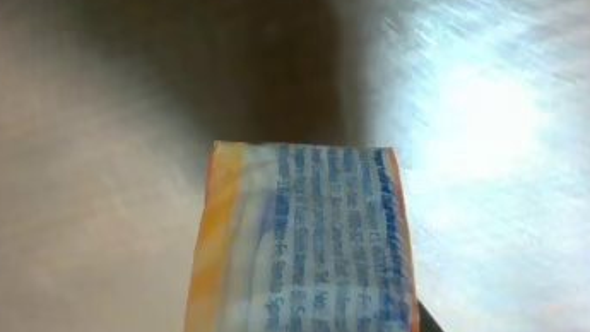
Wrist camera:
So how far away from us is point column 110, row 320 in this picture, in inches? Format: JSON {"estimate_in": 5.7}
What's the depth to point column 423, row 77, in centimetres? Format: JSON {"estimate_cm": 8.9}
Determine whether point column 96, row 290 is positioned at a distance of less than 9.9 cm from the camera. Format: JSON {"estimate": false}
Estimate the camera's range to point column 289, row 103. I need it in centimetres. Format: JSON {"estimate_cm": 9.3}
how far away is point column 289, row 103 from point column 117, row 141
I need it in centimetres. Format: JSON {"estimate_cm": 3.2}
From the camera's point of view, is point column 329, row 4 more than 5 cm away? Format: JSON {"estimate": true}
